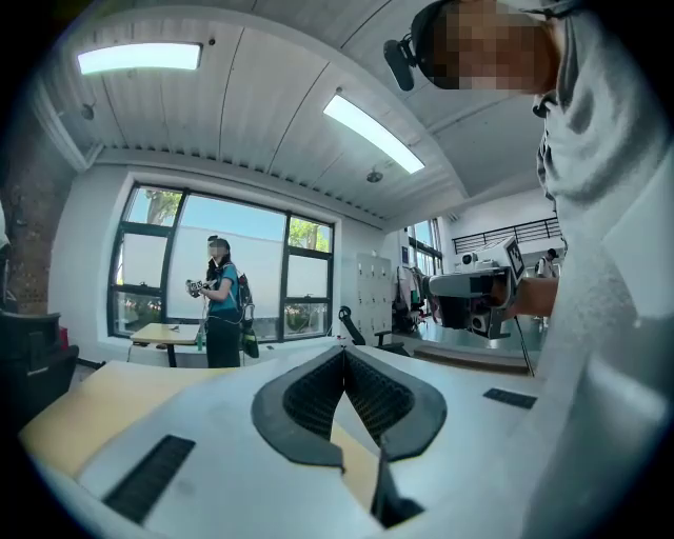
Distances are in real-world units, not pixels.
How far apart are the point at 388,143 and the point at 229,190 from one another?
2.183 m

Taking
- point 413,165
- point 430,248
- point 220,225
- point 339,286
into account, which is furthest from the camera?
point 430,248

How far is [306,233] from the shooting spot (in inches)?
113.32

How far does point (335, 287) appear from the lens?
9.674 feet

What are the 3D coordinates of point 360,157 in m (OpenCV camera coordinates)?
(0.253, -1.463, 1.814)

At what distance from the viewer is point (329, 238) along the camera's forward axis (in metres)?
3.155

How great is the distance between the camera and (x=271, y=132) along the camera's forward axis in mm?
1364

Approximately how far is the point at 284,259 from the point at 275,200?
97.6 cm

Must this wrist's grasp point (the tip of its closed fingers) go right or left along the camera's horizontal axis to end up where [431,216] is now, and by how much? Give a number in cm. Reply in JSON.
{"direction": "right", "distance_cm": 174.0}

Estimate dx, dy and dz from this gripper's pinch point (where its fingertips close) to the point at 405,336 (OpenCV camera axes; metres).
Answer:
(1.362, 1.378, 2.968)

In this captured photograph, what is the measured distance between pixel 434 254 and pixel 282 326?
640.9 cm

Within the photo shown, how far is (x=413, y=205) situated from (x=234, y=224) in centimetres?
327.9

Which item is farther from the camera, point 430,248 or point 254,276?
point 430,248

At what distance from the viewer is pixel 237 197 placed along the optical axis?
6.922 ft

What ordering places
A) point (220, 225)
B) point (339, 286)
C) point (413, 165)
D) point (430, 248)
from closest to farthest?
point (413, 165), point (220, 225), point (339, 286), point (430, 248)

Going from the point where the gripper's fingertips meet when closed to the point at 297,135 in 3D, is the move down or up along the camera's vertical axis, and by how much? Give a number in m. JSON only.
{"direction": "up", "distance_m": 1.578}

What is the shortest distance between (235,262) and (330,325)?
201.3 cm

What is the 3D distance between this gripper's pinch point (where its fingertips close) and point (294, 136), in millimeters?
2149

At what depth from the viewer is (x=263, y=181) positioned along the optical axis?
205.1 cm

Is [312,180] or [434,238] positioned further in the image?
[434,238]

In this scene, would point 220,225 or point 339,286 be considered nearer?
point 220,225

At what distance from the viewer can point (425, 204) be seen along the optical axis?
2.717m

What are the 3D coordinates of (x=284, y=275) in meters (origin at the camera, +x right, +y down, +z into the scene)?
(-0.942, 0.105, 2.558)

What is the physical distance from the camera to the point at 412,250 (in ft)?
16.530

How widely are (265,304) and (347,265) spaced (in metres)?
1.488

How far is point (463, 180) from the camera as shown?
1.920 metres

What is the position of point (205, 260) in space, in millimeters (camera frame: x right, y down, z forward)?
(-1959, -123, 1885)
